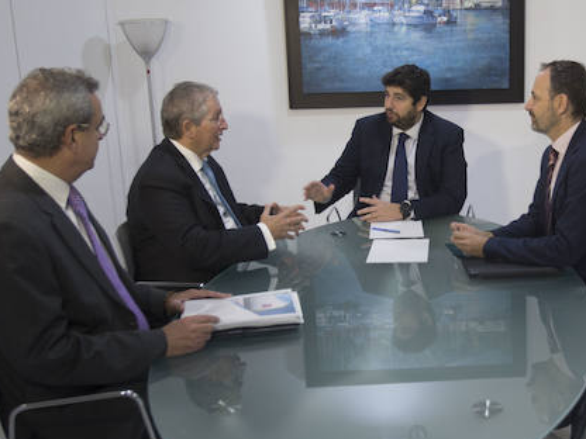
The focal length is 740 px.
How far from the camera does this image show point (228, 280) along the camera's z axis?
2.59 meters

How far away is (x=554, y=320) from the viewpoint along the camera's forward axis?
197 centimetres

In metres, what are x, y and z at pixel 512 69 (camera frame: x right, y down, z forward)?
(1.34, -0.93, 4.39)

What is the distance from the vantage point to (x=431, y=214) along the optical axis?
334 centimetres

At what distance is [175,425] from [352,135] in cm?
246

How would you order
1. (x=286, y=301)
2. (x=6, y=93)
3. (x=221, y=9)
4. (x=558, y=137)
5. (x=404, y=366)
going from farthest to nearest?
(x=221, y=9)
(x=6, y=93)
(x=558, y=137)
(x=286, y=301)
(x=404, y=366)

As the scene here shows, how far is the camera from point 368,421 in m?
1.51

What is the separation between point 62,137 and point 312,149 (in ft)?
9.21

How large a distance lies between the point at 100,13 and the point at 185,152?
2203 millimetres

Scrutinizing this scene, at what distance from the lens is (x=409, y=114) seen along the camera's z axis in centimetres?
358

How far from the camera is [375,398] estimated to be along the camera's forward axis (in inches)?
62.8

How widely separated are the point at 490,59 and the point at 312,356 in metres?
3.10

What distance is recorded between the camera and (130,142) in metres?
4.84

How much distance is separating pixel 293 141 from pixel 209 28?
84 centimetres

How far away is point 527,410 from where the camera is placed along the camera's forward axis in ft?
4.90

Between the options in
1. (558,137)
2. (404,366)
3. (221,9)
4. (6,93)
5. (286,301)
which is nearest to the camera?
(404,366)

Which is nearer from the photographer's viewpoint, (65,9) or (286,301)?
(286,301)

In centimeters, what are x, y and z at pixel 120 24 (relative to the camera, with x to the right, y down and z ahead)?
(-95, -111, 443)

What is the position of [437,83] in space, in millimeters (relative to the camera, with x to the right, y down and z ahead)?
(888, -839, 4474)

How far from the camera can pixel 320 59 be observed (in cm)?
454

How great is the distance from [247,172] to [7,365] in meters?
2.91

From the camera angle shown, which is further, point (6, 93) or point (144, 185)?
point (6, 93)

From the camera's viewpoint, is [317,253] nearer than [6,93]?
Yes
